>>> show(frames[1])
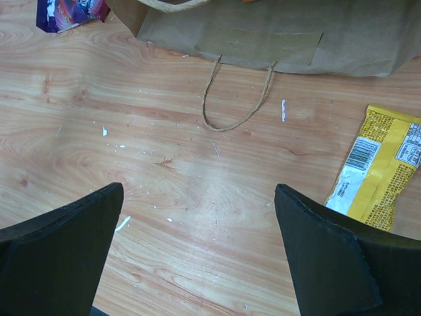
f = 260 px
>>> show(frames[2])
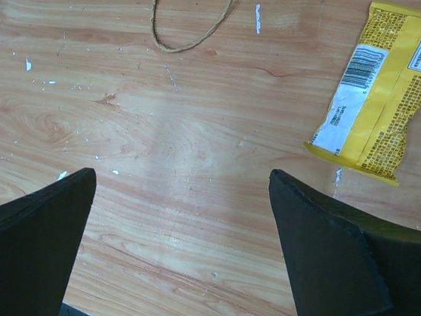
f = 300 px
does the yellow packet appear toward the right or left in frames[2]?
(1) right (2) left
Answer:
1
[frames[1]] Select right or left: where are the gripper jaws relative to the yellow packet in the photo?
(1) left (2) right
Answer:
1
